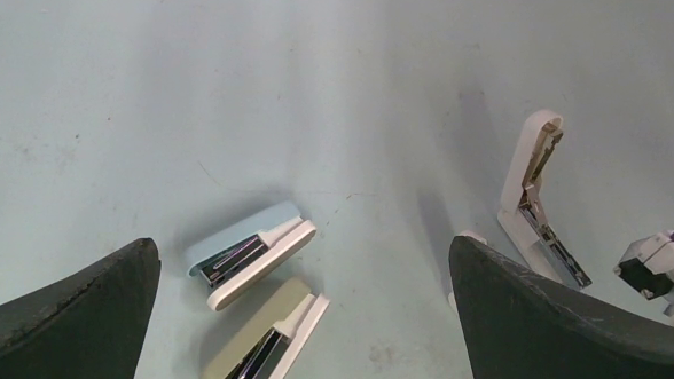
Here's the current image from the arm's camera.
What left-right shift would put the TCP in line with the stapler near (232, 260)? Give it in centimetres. 5.8 cm to the left
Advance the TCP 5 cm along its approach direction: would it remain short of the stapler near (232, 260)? Yes
